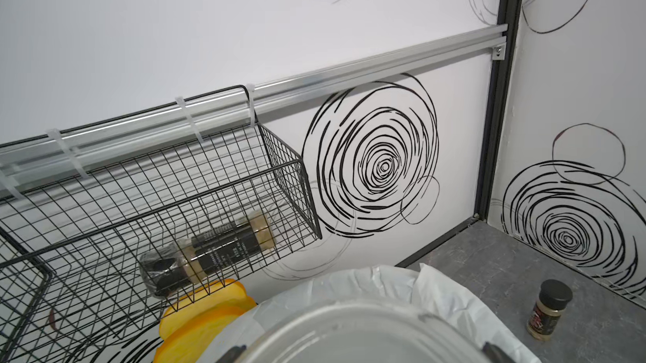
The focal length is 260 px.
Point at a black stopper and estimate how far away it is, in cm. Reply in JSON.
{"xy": [555, 296], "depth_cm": 39.8}
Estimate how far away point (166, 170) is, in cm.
31.1
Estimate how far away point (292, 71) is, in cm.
36.3
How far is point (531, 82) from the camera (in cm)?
54.1
